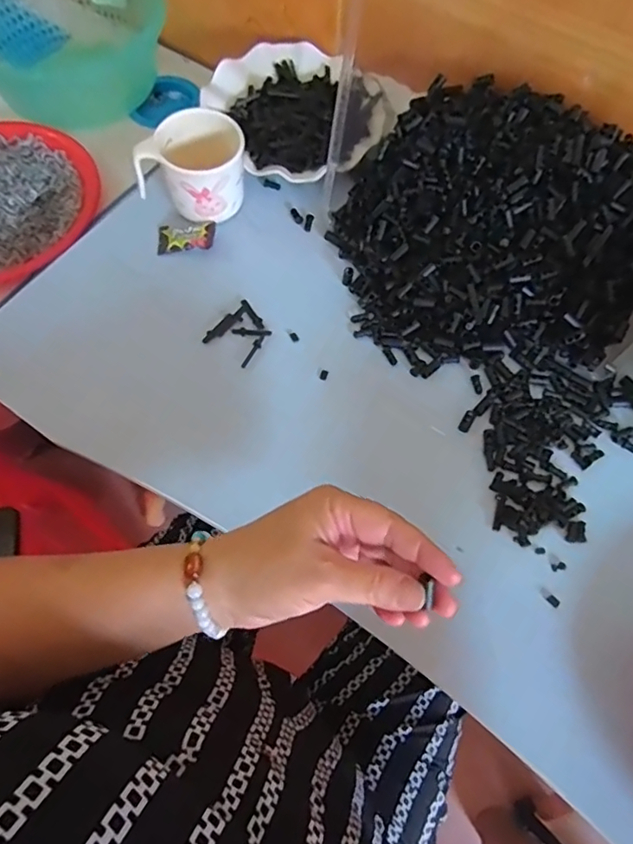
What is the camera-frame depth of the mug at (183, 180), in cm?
50.2
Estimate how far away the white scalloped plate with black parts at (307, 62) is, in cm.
56.1
